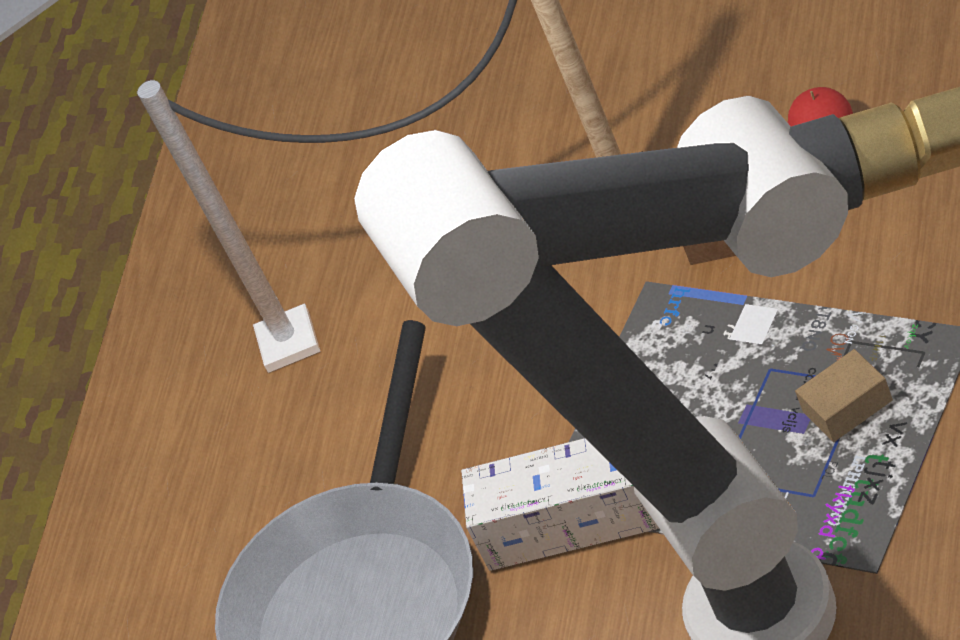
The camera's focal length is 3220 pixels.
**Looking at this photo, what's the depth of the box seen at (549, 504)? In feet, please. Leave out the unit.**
9.2

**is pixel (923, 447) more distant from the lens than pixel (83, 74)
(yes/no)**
No

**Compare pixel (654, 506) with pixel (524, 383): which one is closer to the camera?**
pixel (654, 506)

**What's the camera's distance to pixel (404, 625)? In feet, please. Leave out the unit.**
9.3

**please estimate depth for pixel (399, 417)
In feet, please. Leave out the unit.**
9.6

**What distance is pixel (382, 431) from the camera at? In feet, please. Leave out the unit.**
9.6

